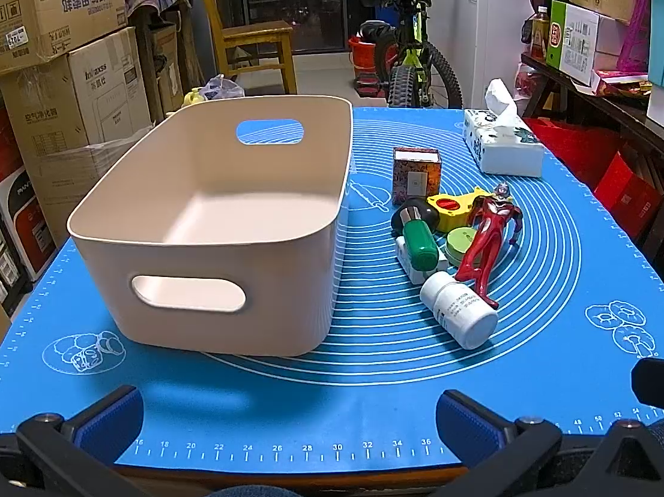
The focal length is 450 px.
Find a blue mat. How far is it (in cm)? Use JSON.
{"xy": [352, 403], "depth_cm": 30.5}
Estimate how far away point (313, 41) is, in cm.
308.6
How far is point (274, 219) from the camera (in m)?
0.494
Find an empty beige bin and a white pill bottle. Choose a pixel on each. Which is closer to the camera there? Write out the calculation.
Empty beige bin: pixel (226, 229), depth ≈ 48.4 cm
White pill bottle: pixel (460, 307), depth ≈ 32.1 cm
Comparison: 32.1 < 48.4
Answer: white pill bottle
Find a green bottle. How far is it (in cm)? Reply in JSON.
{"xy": [418, 241], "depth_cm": 37.0}
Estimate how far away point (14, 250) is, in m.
1.109
